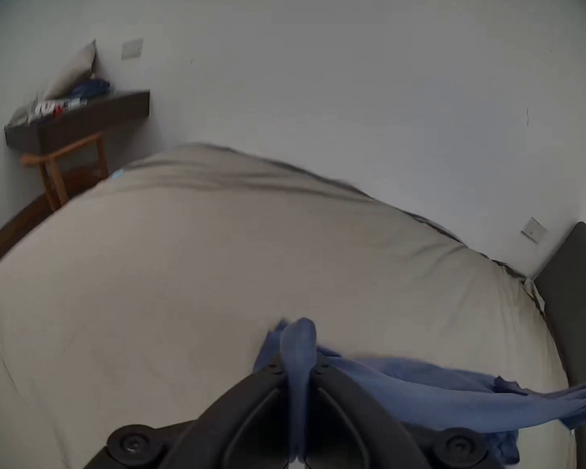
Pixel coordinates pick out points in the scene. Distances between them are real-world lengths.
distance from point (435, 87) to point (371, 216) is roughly 54.1 centimeters
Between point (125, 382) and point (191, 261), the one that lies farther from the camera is point (191, 261).
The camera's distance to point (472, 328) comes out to 45.1 centimeters.
